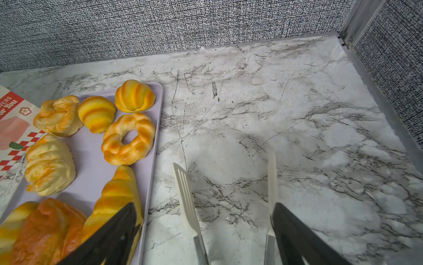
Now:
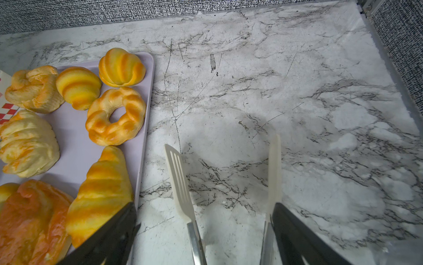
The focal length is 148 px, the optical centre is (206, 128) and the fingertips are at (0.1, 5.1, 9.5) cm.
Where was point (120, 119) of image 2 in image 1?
[132, 141]
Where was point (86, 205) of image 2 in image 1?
[101, 220]
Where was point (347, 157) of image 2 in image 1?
[341, 173]
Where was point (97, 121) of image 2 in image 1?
[112, 143]
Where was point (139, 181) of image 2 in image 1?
[148, 198]
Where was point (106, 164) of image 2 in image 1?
[119, 182]
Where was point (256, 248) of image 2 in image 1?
[259, 263]
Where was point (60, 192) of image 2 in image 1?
[75, 209]
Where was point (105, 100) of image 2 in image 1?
[119, 124]
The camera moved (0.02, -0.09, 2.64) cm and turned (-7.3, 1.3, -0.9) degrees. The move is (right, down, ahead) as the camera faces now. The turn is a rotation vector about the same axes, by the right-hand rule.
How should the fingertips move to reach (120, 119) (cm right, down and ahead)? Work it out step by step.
Match in image 1: (132, 141)
Lens distortion: small
Without the rotation = (132, 141) rotated by (7.3, -1.3, 0.9) degrees = (128, 121)
Parallax in x = 128 - 120 = 8 px, too small to triangulate
Estimated depth: about 24.1 cm
Right of the camera = (x - centre x) * depth / focal length = (120 - 206) * 24.1 / 148 = -14.0 cm
Down from the camera = (y - centre y) * depth / focal length = (119 - 128) * 24.1 / 148 = -1.5 cm
From the fingertips = (right, down, depth) - fingertips = (-14.0, -1.5, 24.1) - (0.1, 5.1, 9.5) = (-14.1, -6.6, 14.6) cm
Is that point where the fingertips would close? no
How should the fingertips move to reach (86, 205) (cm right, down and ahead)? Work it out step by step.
Match in image 1: (101, 220)
Lens distortion: small
Without the rotation = (101, 220) rotated by (7.3, -1.3, 0.9) degrees = (102, 195)
Parallax in x = 102 - 86 = 16 px
Pixels from centre = 102 - 206 = -104 px
Depth = (focal length * move right - pixels from centre * move ahead) / parallax = (148 * 0.02 - (-104) * 2.64) / 16 = (2.96 - (-274.56)) / 16 = 277.52 / 16 = 17.3 cm
Right of the camera: about -14.0 cm
Down from the camera: about 8.5 cm
From the fingertips = (right, down, depth) - fingertips = (-14.0, 8.5, 17.3) - (0.1, 5.1, 9.5) = (-14.1, 3.4, 7.8) cm
Is that point where the fingertips would close? no
